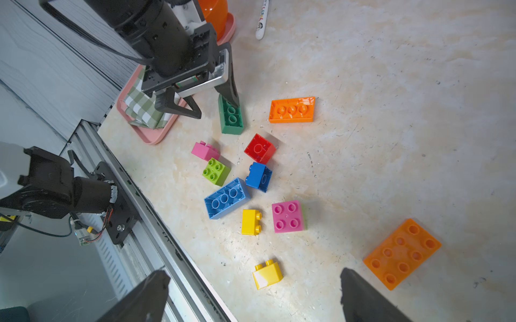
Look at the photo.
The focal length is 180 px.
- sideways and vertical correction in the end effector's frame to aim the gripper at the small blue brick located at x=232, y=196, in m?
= 0.034 left, then 0.057 down
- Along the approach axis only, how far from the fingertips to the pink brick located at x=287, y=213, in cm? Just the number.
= 9.9
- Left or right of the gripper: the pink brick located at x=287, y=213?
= right
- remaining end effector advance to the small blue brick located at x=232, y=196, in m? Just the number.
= 0.152
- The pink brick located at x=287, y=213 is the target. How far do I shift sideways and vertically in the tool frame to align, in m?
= 0.036 right, then 0.043 down
